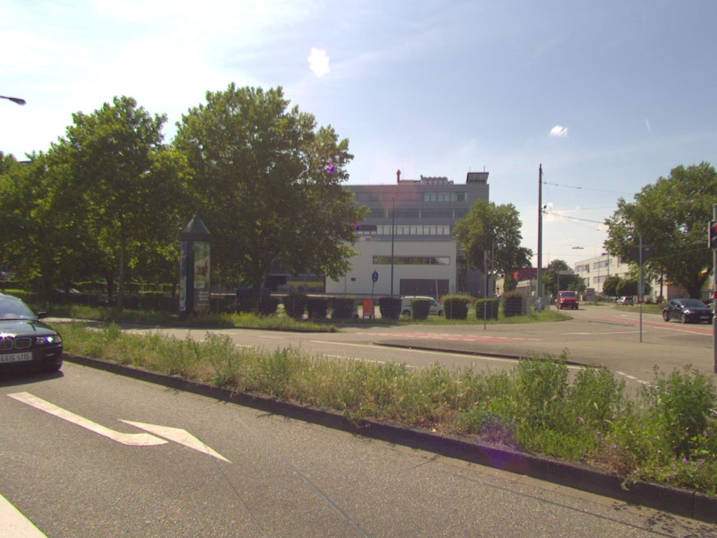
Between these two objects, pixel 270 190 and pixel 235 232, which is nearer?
pixel 235 232

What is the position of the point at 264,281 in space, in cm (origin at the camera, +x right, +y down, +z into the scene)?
(-602, 81, 3551)

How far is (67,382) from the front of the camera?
876cm

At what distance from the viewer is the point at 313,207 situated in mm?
40136

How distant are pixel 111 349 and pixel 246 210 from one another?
955 inches

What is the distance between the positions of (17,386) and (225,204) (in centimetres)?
2853

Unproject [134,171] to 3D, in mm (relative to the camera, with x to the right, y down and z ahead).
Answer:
(-13107, -5555, 33010)

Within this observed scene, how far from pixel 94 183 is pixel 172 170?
4.33m

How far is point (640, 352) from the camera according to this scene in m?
15.1

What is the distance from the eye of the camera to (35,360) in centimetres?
981

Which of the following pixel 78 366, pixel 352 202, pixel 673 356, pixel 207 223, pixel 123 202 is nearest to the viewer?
pixel 78 366

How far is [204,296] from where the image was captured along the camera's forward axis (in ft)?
91.5

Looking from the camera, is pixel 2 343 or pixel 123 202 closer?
pixel 2 343

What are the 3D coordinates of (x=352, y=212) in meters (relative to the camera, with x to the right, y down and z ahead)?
(-0.37, -4.06, 40.78)

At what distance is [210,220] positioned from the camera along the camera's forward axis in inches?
1473

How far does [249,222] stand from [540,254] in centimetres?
1965

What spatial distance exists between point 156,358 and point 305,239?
29760 millimetres

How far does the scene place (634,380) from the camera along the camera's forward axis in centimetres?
982

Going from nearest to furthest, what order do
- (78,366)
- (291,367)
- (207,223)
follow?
(291,367)
(78,366)
(207,223)

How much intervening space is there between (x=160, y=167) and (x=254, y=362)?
998 inches

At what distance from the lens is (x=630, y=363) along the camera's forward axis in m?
12.6

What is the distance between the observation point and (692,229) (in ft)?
241
